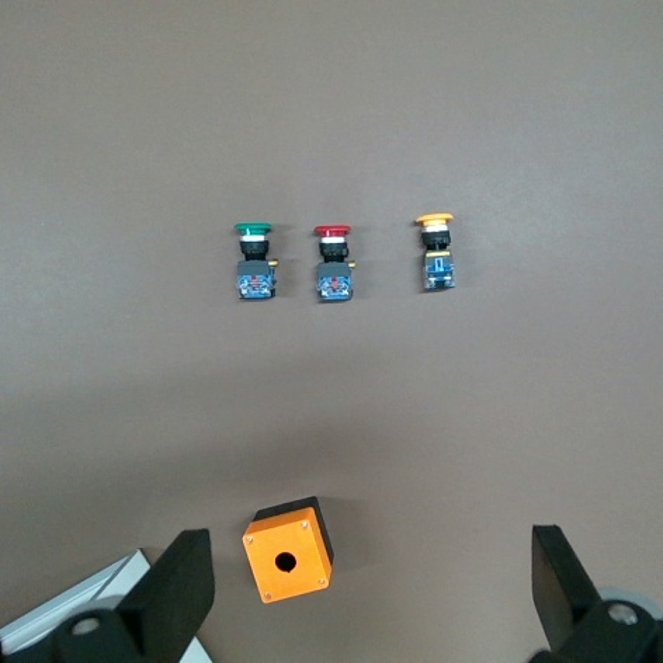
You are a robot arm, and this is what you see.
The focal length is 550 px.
The z-distance from the camera to the orange box at (287,547) is 0.560 m.
Edge to edge, the orange box at (287,547) spans 0.083 m.
